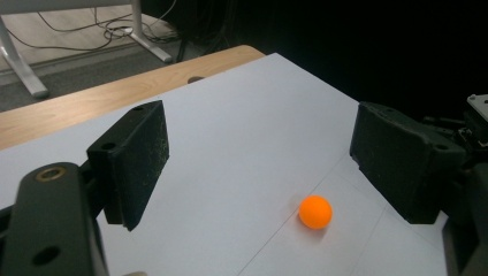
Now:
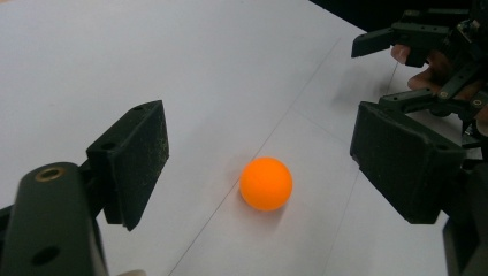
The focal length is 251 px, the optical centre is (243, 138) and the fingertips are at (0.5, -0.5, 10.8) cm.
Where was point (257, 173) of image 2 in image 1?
[312, 202]
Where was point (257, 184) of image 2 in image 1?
[310, 210]
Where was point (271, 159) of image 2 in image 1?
[319, 196]
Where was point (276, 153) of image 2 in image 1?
[322, 195]
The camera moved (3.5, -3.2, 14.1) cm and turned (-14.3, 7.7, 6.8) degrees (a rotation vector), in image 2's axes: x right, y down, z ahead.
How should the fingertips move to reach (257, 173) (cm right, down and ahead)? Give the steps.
Match in image 1: (312, 202)
Lens distortion: small
With the camera's turn undone = (312, 202) rotated by (14.3, -7.7, -6.8) degrees = (278, 131)
Disparity in y = 131 − 173 = -42 px
Pixels from centre = 131 − 138 = -7 px
Depth = (focal length × move down − pixels from centre × move ahead) ÷ disparity = (251 × (-3.2) − (-7) × 14.1) ÷ (-42) = (-803.2 − (-98.7)) ÷ (-42) = -704.5 ÷ (-42) = 16.8 cm
Right of the camera = (x − centre x) × depth ÷ focal length = (257 − 243) × 16.8 ÷ 251 = 0.9 cm
Down from the camera = (y − centre y) × depth ÷ focal length = (173 − 138) × 16.8 ÷ 251 = 2.3 cm
From the fingertips = (right, down, depth) − fingertips = (0.9, 2.3, 16.8) − (0.5, -0.5, 10.8) = (0.4, 2.8, 6.0) cm
Between the fingers? no
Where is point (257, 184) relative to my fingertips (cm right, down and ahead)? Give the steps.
Match in image 1: (310, 210)
Lens distortion: small
With the camera's turn undone = (310, 210) rotated by (14.3, -7.7, -6.8) degrees = (277, 139)
Disparity in y = 139 − 184 = -45 px
Pixels from centre = 139 − 138 = 1 px
Depth = (focal length × move down − pixels from centre × move ahead) ÷ disparity = (251 × (-3.2) − 1 × 14.1) ÷ (-45) = (-803.2 − 14.1) ÷ (-45) = -817.3 ÷ (-45) = 18.2 cm
Right of the camera = (x − centre x) × depth ÷ focal length = (257 − 243) × 18.2 ÷ 251 = 1.0 cm
Down from the camera = (y − centre y) × depth ÷ focal length = (184 − 138) × 18.2 ÷ 251 = 3.3 cm
From the fingertips = (right, down, depth) − fingertips = (1.0, 3.3, 18.2) − (0.5, -0.5, 10.8) = (0.5, 3.8, 7.4) cm
Between the fingers? no
